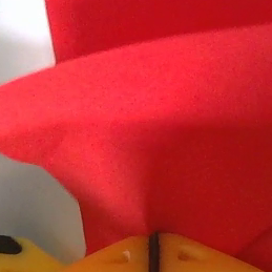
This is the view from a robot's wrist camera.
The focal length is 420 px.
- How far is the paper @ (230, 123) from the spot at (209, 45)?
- 0.015 m
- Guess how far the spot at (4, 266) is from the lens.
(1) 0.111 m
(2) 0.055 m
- 1
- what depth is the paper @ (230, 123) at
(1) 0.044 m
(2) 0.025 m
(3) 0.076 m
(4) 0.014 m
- 3
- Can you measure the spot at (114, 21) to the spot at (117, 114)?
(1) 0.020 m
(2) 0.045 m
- 1
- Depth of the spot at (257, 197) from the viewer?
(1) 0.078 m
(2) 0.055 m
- 1
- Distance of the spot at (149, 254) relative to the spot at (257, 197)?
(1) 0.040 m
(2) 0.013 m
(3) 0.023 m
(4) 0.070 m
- 3
